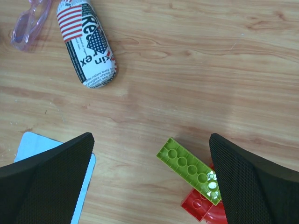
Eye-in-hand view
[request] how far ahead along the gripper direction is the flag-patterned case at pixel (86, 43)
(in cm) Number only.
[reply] 18
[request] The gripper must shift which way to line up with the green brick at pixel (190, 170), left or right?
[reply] right
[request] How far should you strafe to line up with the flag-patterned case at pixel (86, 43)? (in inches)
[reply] 4 to the left
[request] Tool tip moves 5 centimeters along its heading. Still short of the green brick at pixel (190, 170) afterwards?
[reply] nope
